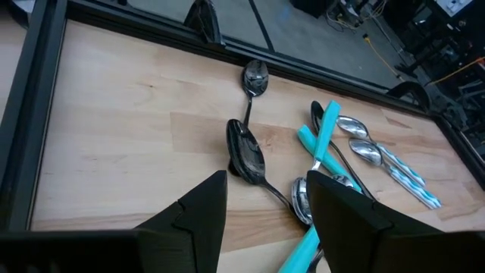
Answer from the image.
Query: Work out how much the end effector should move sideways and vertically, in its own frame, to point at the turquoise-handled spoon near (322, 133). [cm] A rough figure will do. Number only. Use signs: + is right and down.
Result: 9, 4
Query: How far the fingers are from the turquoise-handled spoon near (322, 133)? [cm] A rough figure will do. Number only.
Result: 22
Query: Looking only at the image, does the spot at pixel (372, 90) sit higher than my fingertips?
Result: yes
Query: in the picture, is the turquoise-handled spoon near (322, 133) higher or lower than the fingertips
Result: higher
